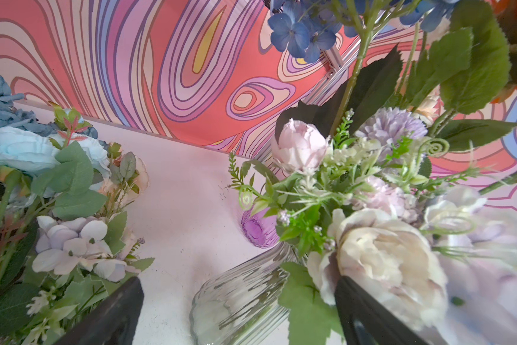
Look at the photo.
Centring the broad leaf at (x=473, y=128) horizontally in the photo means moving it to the left.
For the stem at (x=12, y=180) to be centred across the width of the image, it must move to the right.
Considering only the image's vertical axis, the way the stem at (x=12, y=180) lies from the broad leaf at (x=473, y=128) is down.
